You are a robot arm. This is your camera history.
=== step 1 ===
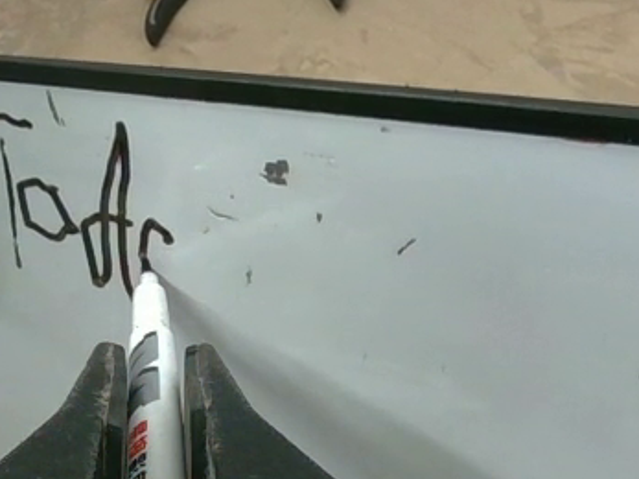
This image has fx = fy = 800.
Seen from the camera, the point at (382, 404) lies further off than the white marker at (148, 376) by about 5.3 centimetres.
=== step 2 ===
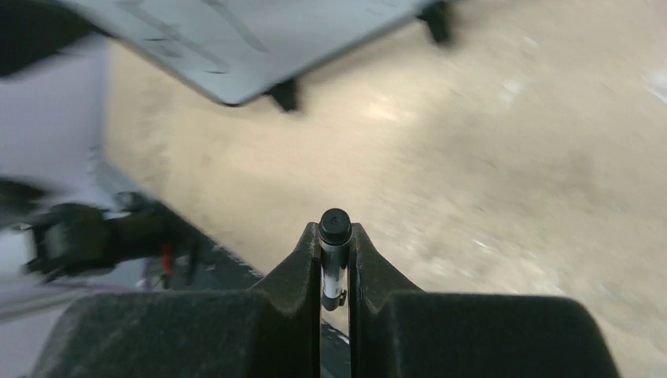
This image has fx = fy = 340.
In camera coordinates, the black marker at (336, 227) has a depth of 11.1 centimetres.
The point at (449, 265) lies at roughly 25.3 centimetres from the camera.
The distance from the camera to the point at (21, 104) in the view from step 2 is 56.4 centimetres.
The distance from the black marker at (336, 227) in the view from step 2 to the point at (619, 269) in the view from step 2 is 18.3 centimetres.
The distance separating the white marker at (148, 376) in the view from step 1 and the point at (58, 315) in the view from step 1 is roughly 9.2 centimetres.
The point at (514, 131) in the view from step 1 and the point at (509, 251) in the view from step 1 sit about 2.4 centimetres from each other.
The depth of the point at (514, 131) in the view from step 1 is 14.9 centimetres.
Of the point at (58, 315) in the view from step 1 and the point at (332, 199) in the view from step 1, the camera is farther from the point at (58, 315) in the view from step 1.
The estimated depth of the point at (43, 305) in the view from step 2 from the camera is 65.8 centimetres.
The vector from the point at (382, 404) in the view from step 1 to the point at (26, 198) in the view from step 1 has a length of 10.4 centimetres.
